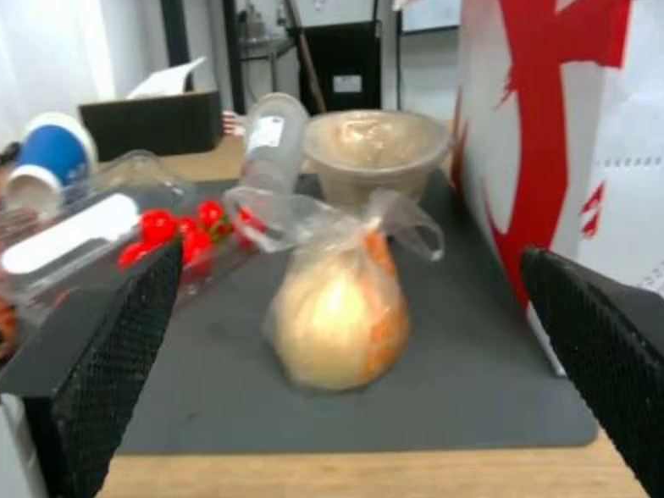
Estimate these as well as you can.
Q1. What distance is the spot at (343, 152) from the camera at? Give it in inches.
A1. 19.3

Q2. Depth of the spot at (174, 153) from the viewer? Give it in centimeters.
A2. 71.8

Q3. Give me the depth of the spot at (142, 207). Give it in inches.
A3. 16.8

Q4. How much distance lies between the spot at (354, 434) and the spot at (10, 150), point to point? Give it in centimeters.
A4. 84.4

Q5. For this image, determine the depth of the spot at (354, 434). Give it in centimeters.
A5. 22.6

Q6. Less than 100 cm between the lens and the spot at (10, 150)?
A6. yes

